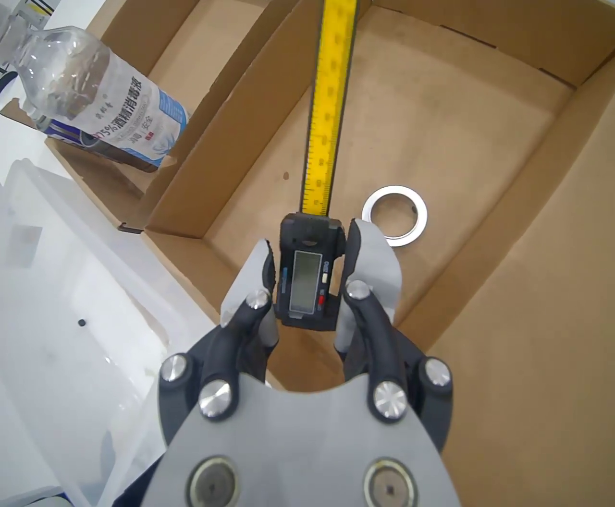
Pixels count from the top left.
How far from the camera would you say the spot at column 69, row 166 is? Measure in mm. about 227 millimeters
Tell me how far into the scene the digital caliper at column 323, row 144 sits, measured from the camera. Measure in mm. about 104 millimeters
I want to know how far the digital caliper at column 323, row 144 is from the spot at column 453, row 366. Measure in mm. about 130 millimeters
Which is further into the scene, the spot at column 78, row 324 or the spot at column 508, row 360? the spot at column 78, row 324
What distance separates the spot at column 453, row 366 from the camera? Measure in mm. about 116 millimeters
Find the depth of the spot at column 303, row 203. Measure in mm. about 115 millimeters
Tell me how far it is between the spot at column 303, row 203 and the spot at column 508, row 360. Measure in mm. about 134 millimeters
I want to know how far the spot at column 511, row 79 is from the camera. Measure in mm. about 173 millimeters
